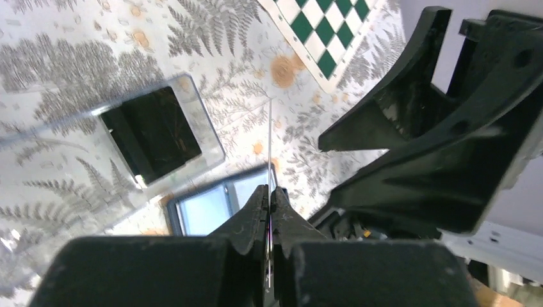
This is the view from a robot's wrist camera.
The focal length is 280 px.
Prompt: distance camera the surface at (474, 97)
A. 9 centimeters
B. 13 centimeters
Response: B. 13 centimeters

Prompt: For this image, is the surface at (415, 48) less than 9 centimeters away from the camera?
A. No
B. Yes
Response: A. No

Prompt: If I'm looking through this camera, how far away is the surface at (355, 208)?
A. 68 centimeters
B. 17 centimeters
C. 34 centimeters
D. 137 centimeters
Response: B. 17 centimeters

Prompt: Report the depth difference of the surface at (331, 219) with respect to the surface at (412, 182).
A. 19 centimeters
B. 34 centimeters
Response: B. 34 centimeters

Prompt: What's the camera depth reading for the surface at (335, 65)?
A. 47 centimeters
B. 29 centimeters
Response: A. 47 centimeters

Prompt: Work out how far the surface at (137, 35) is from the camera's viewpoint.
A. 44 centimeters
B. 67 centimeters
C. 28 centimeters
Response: C. 28 centimeters

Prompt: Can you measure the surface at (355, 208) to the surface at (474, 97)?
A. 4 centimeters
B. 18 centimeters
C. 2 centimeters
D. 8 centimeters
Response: D. 8 centimeters

